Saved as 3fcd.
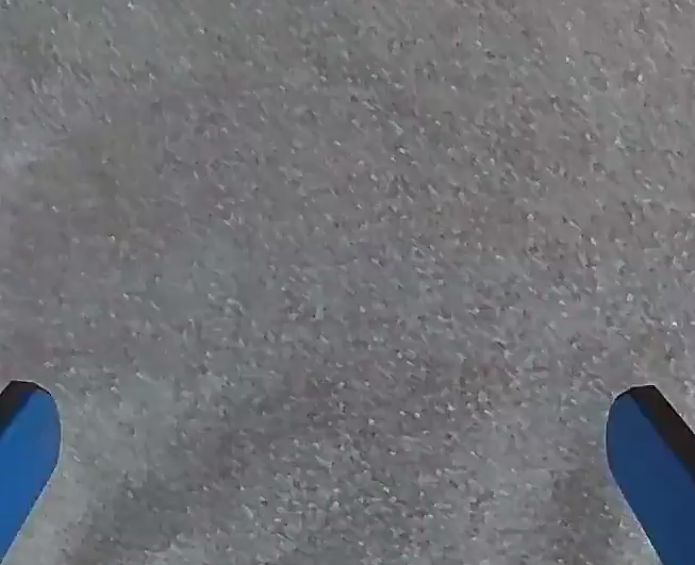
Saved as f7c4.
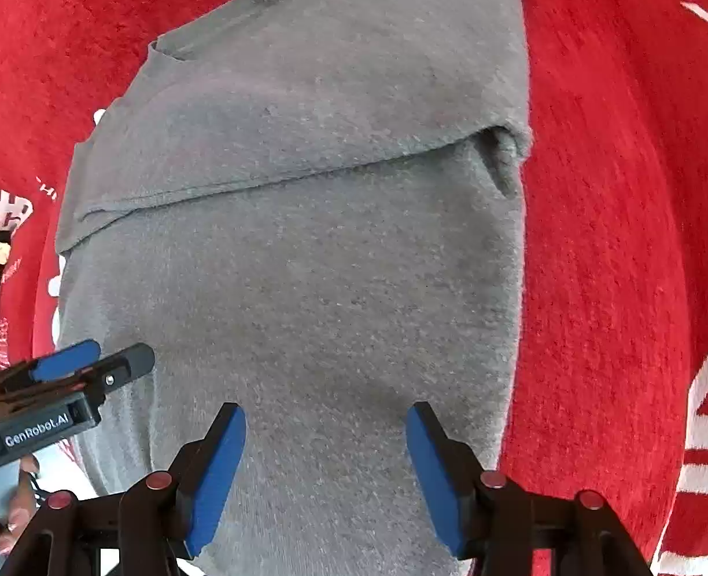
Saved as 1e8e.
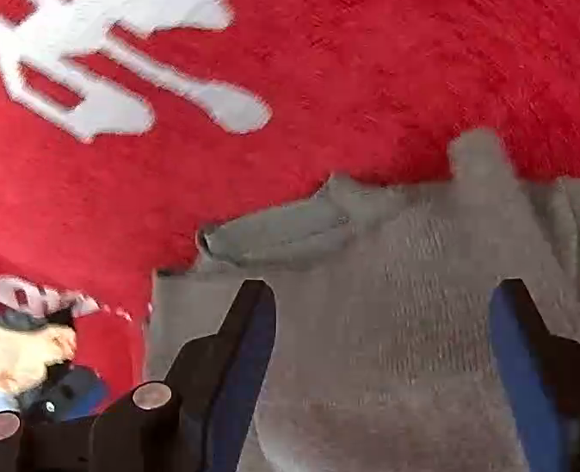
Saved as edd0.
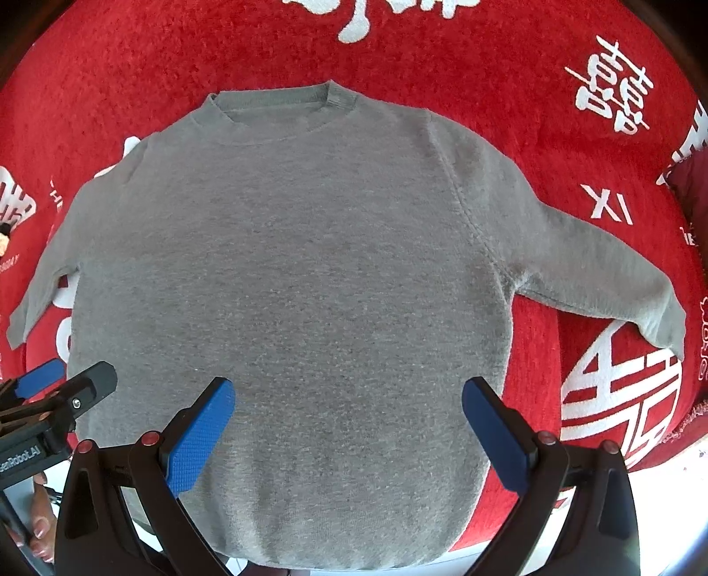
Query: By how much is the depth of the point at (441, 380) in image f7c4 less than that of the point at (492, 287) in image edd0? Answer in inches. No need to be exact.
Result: 2 inches
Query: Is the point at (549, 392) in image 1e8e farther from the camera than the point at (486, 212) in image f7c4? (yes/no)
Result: no
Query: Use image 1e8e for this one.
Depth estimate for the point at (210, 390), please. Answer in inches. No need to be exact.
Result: 4 inches
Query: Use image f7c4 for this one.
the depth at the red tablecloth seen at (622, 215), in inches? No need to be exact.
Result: 5 inches
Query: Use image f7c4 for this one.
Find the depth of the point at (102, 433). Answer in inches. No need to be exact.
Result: 9 inches
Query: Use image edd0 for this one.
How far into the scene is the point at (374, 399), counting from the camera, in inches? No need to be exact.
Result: 6 inches
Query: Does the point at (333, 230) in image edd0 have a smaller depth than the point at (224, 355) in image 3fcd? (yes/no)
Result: no
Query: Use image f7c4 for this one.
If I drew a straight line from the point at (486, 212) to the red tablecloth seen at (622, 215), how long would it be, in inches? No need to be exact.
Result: 3 inches
